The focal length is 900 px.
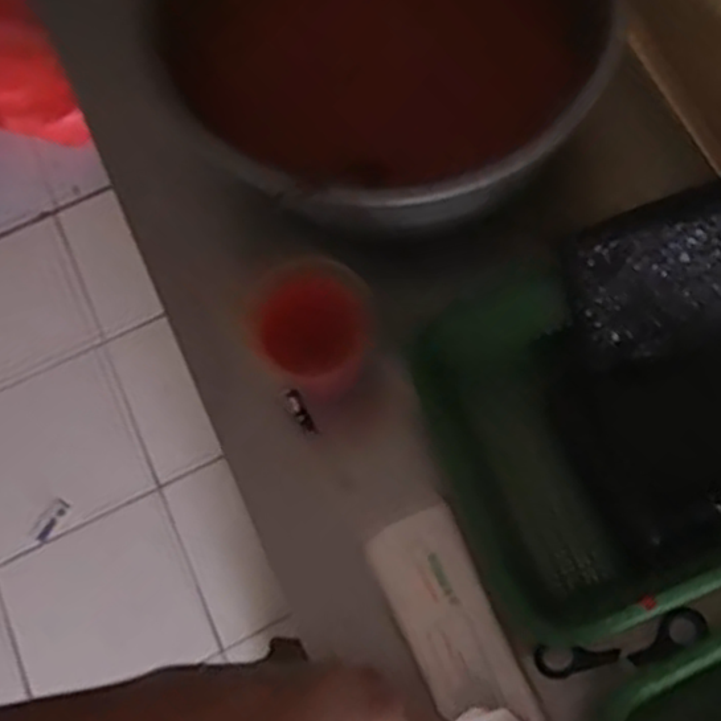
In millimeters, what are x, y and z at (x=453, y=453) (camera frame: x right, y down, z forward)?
(76, 74, 721)

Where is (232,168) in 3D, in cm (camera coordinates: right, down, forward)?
(-10.8, -16.7, 80.4)

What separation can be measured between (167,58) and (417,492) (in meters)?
0.422

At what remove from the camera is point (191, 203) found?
2.672 ft

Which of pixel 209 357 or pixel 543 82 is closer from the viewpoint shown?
pixel 543 82

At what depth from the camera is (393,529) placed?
2.316ft

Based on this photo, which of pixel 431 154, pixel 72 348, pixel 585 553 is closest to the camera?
pixel 585 553

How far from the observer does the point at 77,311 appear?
1.751 metres

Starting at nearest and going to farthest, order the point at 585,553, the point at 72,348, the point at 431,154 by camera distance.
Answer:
the point at 585,553, the point at 431,154, the point at 72,348

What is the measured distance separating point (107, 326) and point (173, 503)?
356mm

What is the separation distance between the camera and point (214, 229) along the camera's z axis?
2.654ft

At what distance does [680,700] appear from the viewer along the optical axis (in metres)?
0.664

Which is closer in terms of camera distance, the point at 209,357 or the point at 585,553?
the point at 585,553

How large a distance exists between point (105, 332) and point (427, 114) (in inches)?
43.13

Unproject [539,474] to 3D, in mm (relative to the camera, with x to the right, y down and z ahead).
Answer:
(142, 89, 698)

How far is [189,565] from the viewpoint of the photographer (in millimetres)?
1591

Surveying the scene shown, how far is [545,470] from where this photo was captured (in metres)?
0.697

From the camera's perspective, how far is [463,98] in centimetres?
76.4

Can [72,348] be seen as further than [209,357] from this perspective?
Yes

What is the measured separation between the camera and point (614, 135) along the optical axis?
0.712 metres

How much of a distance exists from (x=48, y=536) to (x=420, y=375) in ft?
3.538

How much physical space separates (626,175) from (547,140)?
4.18 inches
